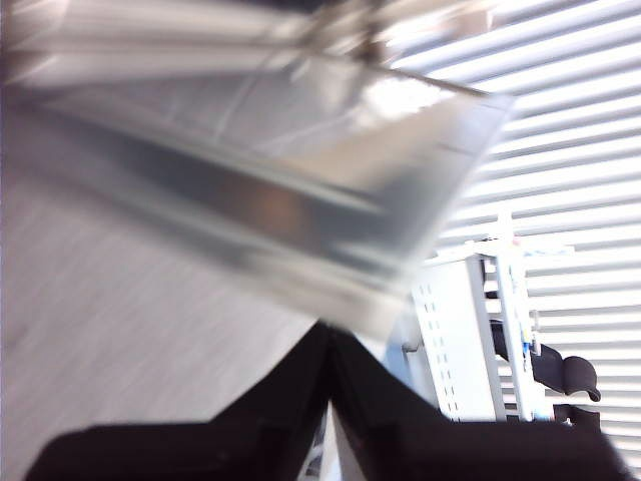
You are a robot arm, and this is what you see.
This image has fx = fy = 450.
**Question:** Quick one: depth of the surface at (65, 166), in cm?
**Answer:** About 19.9 cm

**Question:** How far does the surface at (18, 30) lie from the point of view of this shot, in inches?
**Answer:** About 7.2 in

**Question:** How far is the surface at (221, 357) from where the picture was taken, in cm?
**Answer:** About 28.3 cm

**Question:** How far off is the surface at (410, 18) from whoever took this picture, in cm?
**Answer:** About 32.4 cm

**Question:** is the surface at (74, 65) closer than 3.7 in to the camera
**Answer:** No

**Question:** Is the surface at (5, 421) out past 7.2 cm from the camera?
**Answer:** Yes

